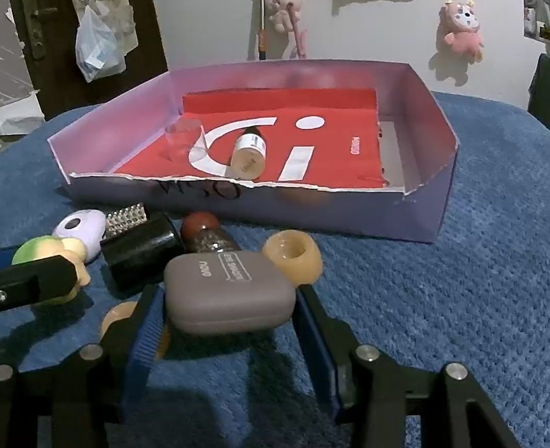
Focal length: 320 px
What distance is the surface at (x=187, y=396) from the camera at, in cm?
12.5 centimetres
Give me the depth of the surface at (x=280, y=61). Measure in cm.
34.4 centimetres
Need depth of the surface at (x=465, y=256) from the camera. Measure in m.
0.175 metres
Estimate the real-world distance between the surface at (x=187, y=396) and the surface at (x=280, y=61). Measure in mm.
352 millimetres
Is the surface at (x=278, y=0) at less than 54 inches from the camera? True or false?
true
